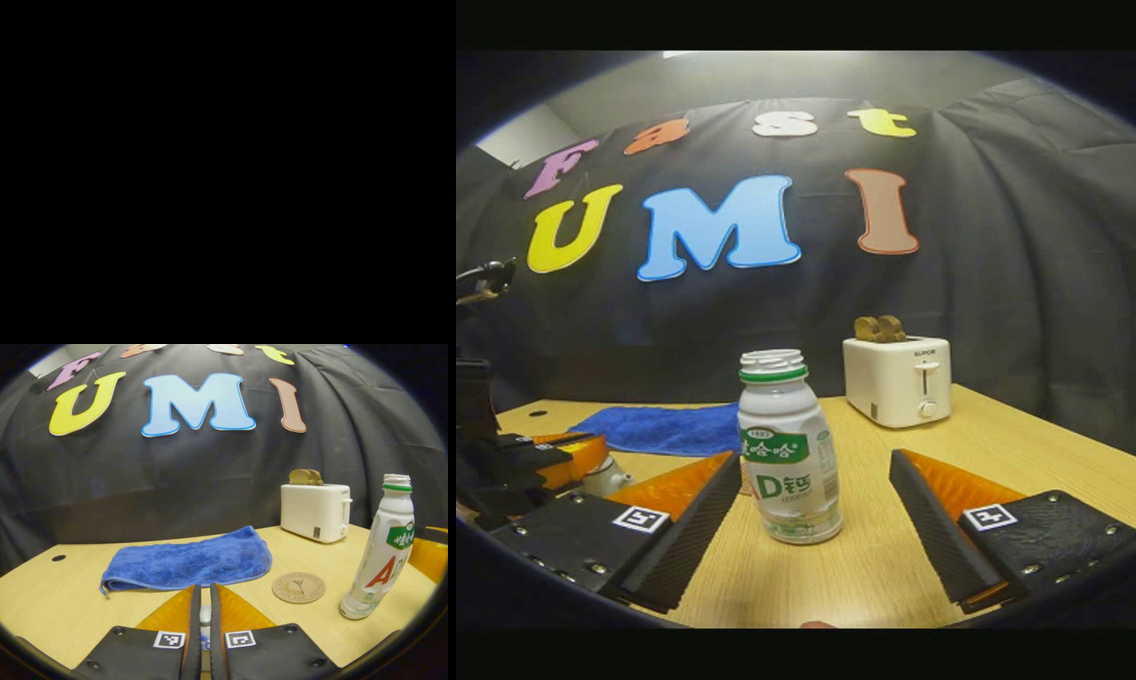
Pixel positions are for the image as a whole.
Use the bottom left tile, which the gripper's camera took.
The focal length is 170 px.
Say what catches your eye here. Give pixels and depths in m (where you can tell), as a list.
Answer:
- table (48, 593)
- coaster (298, 587): 0.251 m
- toaster (314, 511): 0.458 m
- teapot lid (205, 615): 0.091 m
- blue towel (189, 564): 0.333 m
- water bottle (384, 551)

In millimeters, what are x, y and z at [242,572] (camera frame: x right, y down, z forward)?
(39, 138, 330)

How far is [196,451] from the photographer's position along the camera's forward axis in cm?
57.3

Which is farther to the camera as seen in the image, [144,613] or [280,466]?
[280,466]

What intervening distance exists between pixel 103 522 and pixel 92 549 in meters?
0.135

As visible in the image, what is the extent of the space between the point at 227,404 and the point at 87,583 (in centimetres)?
80.3

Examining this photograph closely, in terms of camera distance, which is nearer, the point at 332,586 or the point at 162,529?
the point at 332,586

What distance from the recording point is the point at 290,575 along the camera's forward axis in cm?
30.3

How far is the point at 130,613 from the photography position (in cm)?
20.0

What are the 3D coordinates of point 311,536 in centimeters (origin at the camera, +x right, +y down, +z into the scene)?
(27.7, 8.7, 48.4)

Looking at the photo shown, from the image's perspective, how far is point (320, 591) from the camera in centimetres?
22.8

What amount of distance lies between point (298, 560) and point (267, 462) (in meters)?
0.445

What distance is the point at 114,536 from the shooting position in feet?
1.891

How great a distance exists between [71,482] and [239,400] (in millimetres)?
784

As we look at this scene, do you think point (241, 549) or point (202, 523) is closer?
point (241, 549)

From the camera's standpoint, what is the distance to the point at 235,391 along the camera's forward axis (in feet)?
1.773

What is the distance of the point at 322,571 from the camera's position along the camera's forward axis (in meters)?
0.298

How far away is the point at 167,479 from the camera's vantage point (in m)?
0.576
